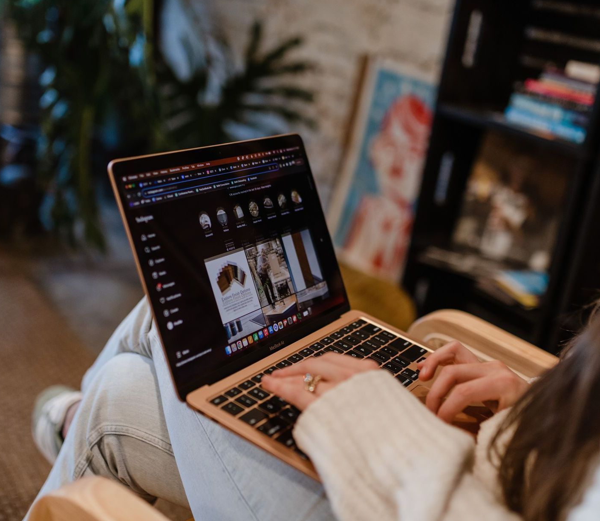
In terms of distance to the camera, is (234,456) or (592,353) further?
(234,456)

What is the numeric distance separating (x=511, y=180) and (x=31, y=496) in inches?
62.5

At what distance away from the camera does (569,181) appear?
5.60ft

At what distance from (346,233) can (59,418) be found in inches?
61.6

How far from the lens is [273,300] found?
834mm

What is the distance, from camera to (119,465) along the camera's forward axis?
81cm

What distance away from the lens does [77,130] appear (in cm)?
202

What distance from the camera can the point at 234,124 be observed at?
281 centimetres

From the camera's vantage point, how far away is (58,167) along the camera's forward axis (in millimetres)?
2148

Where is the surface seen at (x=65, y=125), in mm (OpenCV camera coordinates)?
(-788, -455, 2094)

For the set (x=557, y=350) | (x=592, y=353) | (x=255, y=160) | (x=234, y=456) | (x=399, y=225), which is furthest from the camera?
(x=399, y=225)

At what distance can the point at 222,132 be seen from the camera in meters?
2.26

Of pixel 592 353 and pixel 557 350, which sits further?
pixel 557 350

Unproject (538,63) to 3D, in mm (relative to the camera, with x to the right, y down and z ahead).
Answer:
(695, -575, 1818)

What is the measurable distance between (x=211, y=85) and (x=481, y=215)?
1473 mm

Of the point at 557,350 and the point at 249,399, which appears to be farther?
the point at 557,350

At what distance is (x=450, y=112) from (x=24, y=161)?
1.70 meters

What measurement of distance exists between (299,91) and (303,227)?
142 cm

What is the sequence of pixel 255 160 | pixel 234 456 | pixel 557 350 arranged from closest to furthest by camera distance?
pixel 234 456 < pixel 255 160 < pixel 557 350

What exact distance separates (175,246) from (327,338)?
0.27m

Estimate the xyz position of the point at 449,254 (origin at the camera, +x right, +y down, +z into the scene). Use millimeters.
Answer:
(447, -18, 1866)

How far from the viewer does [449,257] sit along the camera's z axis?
185cm

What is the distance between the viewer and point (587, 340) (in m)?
0.54
